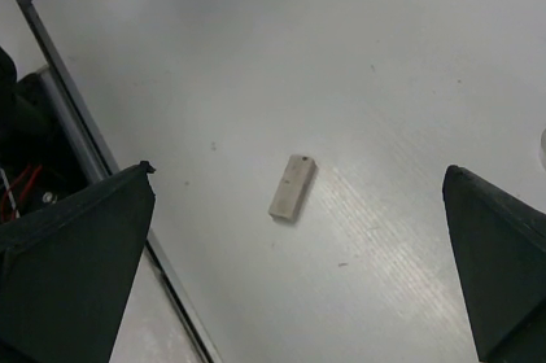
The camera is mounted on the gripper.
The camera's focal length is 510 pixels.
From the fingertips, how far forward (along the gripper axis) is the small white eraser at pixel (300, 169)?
153 mm
